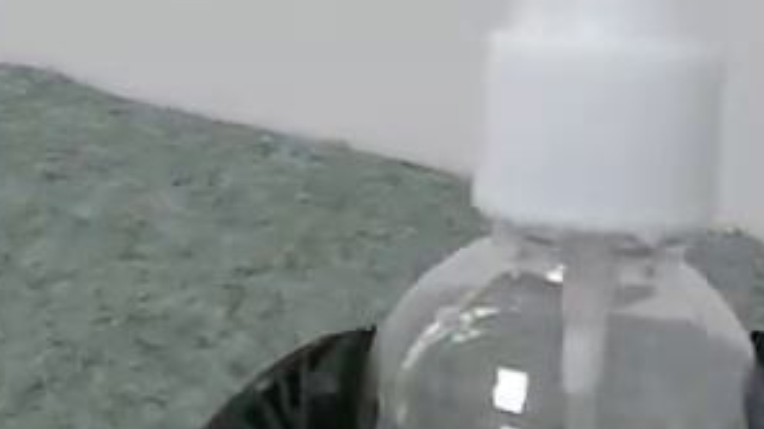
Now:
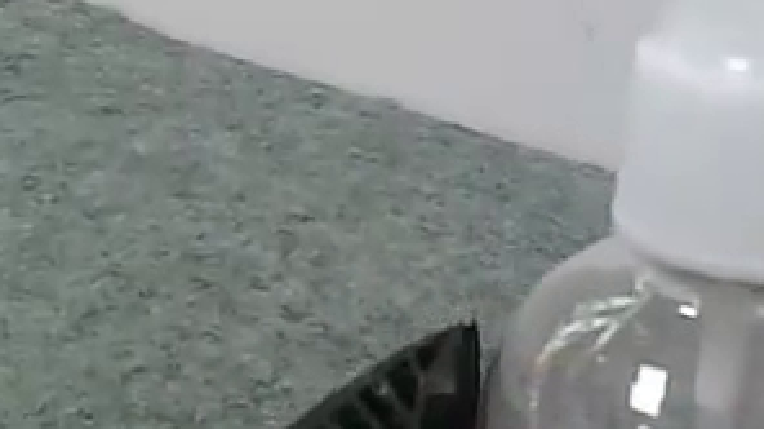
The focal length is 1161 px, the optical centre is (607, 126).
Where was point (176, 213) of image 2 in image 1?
[121, 276]
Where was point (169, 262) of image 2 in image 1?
[113, 327]
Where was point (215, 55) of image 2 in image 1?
[160, 110]
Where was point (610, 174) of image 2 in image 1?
hidden
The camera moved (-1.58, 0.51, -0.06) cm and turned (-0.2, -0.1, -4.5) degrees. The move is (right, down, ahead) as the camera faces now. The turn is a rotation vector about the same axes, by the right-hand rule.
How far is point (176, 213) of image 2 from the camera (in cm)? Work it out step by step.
Match in image 1: (121, 276)
Lens distortion: small
With the camera's turn undone = (121, 276) rotated by (0.2, 0.1, 4.5) degrees = (113, 233)
Parallax in x = 113 - 176 = -63 px
Pixels from centre = 113 - 607 = -494 px
Depth = (focal length · move right - pixels from centre · move ahead) / parallax = (1161 · (-1.58) - (-494) · (-0.06)) / (-63) = (-1834.38 - 29.64) / (-63) = -1864.02 / (-63) = 29.6 cm
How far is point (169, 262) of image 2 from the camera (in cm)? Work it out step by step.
Match in image 1: (113, 327)
Lens distortion: small
With the camera's turn undone = (113, 327) rotated by (0.2, 0.1, 4.5) degrees = (102, 283)
Parallax in x = 102 - 169 = -67 px
Pixels from centre = 102 - 607 = -505 px
Depth = (focal length · move right - pixels from centre · move ahead) / parallax = (1161 · (-1.58) - (-505) · (-0.06)) / (-67) = (-1834.38 - 30.3) / (-67) = -1864.68 / (-67) = 27.8 cm
